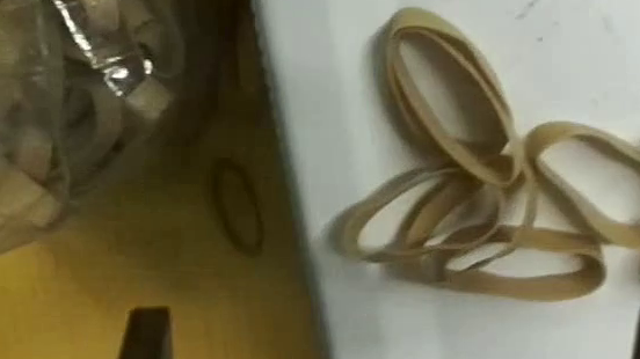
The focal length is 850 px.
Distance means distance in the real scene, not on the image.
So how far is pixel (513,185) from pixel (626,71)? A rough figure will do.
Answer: About 5 centimetres, straight-line.
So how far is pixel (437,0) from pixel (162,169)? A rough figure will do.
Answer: About 25 centimetres, straight-line.
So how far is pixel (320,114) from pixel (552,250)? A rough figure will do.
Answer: About 9 centimetres, straight-line.
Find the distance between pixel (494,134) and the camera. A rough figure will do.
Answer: Looks like 27 centimetres.
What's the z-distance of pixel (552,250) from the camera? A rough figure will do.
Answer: The camera is 28 centimetres from pixel (552,250).
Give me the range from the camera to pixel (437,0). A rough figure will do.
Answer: About 26 centimetres from the camera.
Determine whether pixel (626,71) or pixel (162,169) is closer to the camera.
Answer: It's pixel (626,71).
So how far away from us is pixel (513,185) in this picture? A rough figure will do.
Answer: It's 28 centimetres away.
